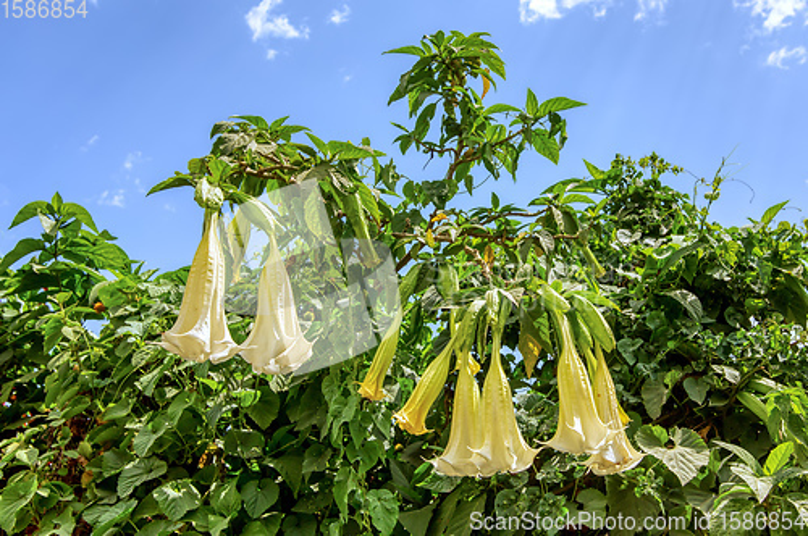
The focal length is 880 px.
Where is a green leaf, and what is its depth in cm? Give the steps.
Position in the image: (676, 454)
Opposite edges: (637, 433), (707, 464)
Size in the image = sqrt((707 - 637)**2 + (464 - 433)**2) = 77 px
Physical size ~ 14.2 cm
Distance = focal length * physical size / size in the image = 880 * 14.2 / 77 = 162.3 cm
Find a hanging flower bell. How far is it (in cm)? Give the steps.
Position in the image: (500, 415)
Opposite edges: (501, 302), (503, 472)
Size in the image = sqrt((503 - 501)**2 + (472 - 302)**2) = 170 px
Physical size ~ 24.9 cm
Distance = focal length * physical size / size in the image = 880 * 24.9 / 170 = 128.9 cm
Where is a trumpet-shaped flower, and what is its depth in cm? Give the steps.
Position in the image: (204, 305)
Opposite edges: (197, 360), (212, 212)
Size in the image = sqrt((212 - 197)**2 + (360 - 212)**2) = 149 px
Physical size ~ 21.3 cm
Distance = focal length * physical size / size in the image = 880 * 21.3 / 149 = 125.8 cm
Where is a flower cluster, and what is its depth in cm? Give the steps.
Position in the image: (495, 406)
Opposite edges: (369, 370), (624, 425)
Size in the image = sqrt((624 - 369)**2 + (425 - 370)**2) = 261 px
Physical size ~ 39.0 cm
Distance = focal length * physical size / size in the image = 880 * 39.0 / 261 = 131.5 cm
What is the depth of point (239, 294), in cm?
176.6
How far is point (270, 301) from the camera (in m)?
1.311
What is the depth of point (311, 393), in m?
1.705
